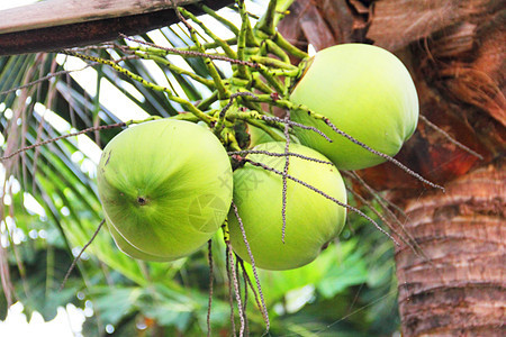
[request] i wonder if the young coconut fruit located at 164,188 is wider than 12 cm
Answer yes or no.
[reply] yes
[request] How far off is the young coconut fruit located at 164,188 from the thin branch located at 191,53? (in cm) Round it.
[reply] 18 cm
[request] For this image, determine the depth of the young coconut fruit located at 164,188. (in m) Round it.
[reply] 1.20 m
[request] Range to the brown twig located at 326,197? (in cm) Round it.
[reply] 122 cm
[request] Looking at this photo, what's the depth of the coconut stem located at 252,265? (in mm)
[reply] 1208 mm
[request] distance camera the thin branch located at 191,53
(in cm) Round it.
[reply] 121 cm
